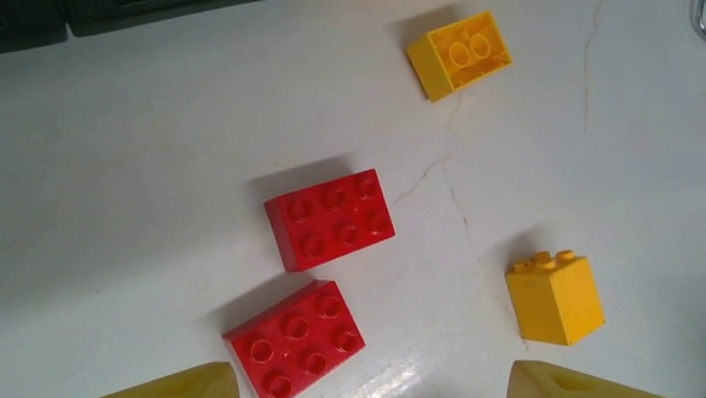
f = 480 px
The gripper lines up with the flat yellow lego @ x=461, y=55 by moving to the right.
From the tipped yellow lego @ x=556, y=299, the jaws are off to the left as seen in the photo.
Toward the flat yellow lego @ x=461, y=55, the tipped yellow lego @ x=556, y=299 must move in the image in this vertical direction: up.
